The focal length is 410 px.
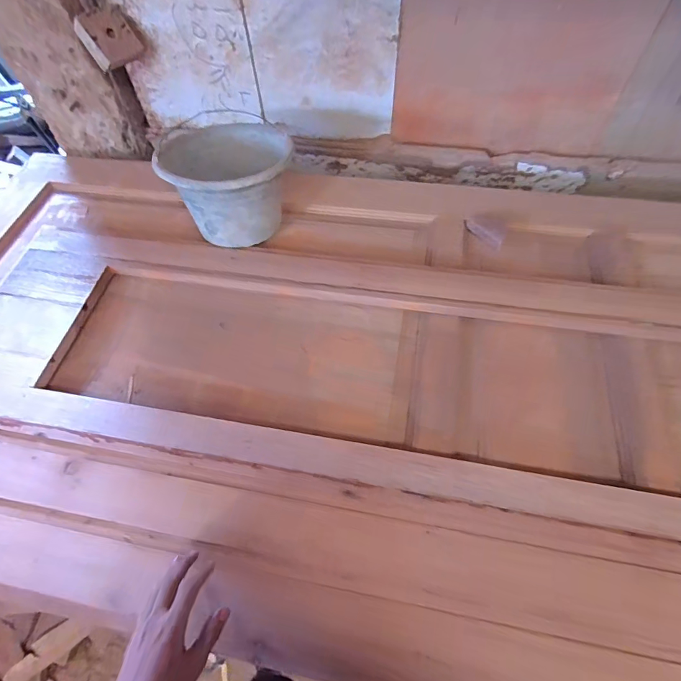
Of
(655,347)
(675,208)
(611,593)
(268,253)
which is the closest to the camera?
(611,593)

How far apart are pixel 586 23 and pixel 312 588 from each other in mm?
1054

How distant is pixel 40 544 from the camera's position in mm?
546

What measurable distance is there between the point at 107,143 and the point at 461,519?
1.19 meters

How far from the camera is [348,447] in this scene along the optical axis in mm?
613

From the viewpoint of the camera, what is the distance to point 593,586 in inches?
20.36

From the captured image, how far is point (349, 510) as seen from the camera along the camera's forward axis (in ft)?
1.81

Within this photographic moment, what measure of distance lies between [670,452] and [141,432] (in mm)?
765

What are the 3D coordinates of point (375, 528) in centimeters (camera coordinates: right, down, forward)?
(4.6, 24.6, 54.1)

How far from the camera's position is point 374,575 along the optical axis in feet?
1.72

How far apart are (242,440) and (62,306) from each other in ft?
1.45

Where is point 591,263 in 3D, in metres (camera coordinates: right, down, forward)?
(0.479, -0.147, 0.789)

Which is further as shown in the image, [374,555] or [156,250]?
[156,250]

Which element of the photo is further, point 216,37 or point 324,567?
point 216,37

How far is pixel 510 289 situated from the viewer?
74.3 centimetres

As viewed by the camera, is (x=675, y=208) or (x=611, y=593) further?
(x=675, y=208)

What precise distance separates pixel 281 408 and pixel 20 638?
132.7 cm

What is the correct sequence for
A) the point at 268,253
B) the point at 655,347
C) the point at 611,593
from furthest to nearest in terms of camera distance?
the point at 268,253 > the point at 655,347 > the point at 611,593

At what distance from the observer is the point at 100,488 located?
574 millimetres

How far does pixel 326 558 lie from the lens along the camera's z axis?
0.54 m

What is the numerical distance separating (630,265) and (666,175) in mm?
366

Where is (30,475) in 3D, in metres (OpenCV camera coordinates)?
(-0.441, 0.191, 0.588)

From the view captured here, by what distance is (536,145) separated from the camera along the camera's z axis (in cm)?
96.6
